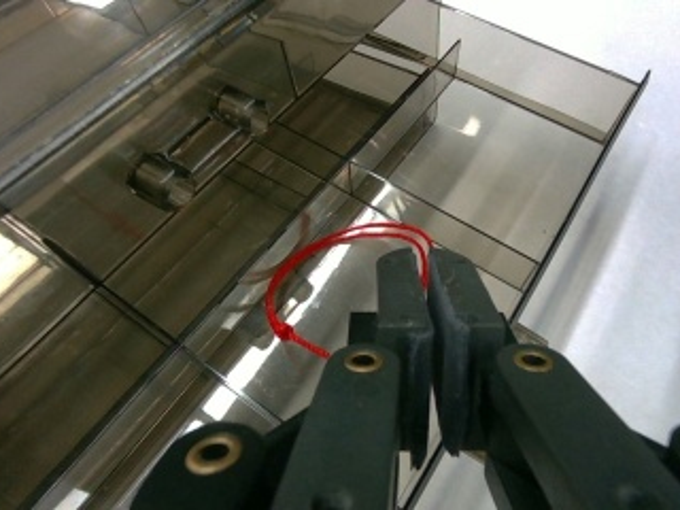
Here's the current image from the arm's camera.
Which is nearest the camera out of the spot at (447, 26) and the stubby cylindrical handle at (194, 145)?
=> The stubby cylindrical handle at (194, 145).
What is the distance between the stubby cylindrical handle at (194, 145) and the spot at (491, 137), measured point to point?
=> 159mm.
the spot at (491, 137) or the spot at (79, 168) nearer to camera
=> The spot at (79, 168).
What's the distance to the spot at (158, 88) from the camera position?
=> 98mm.
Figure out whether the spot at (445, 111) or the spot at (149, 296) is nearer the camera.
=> The spot at (149, 296).
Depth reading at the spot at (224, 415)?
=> 162mm.
